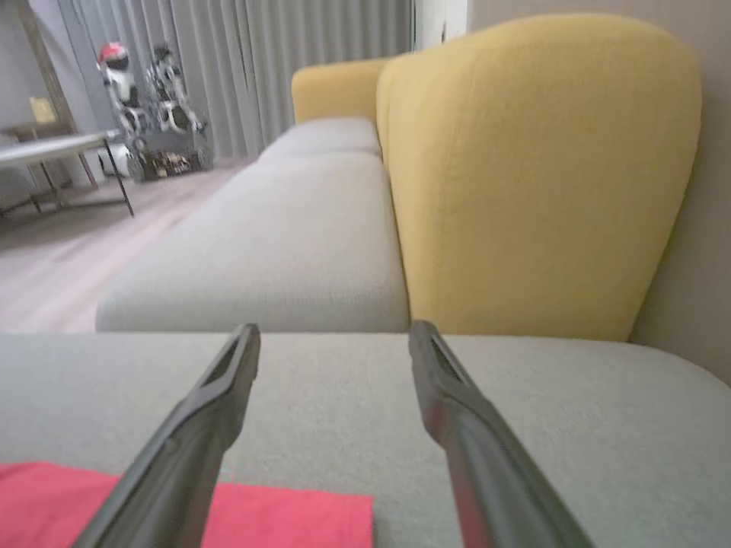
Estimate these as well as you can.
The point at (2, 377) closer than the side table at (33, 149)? yes
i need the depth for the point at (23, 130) 2.30 metres
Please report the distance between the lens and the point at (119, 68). 3.05 metres
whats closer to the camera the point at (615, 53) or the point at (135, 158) the point at (615, 53)
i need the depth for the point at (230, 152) 3.61 metres
